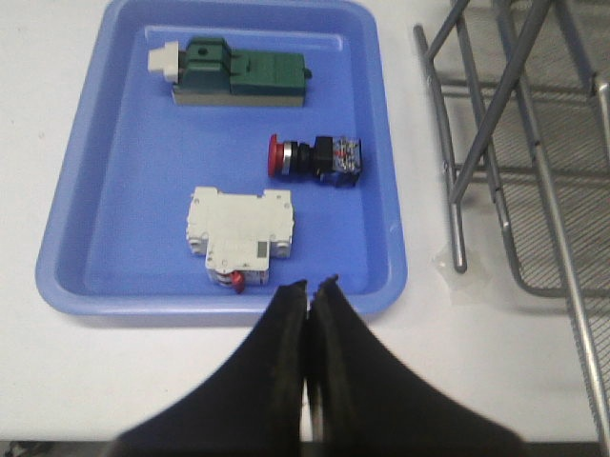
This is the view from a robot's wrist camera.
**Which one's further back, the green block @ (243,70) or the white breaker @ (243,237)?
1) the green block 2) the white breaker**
1) the green block

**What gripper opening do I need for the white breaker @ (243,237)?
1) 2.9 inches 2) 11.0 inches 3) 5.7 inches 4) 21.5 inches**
1) 2.9 inches

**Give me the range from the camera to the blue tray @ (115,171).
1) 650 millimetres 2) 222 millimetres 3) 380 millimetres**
3) 380 millimetres

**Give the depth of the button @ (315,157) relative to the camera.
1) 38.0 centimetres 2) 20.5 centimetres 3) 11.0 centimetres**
1) 38.0 centimetres

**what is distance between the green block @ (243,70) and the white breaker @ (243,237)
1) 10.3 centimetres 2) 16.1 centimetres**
2) 16.1 centimetres

